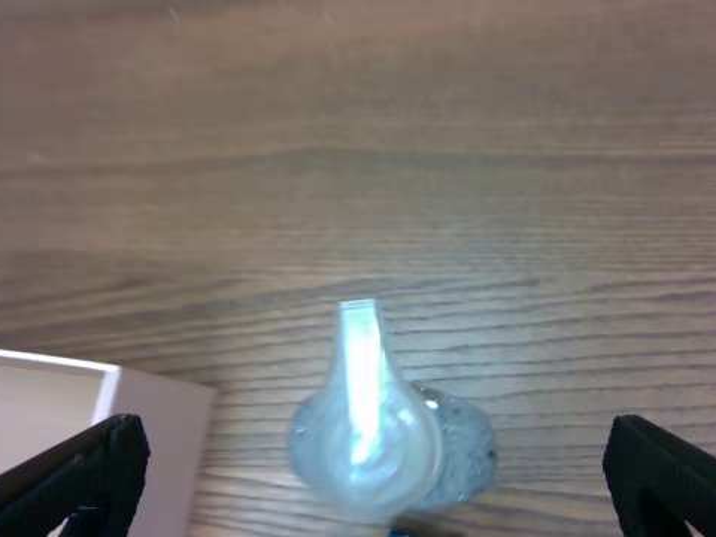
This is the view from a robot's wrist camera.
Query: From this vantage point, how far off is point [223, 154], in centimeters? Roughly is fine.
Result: 36 centimeters, roughly.
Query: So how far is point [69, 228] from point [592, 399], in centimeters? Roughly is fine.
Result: Straight line: 37 centimeters.
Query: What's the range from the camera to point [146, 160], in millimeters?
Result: Around 373 millimeters.
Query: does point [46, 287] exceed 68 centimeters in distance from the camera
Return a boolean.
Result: false
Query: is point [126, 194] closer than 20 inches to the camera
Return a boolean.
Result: true
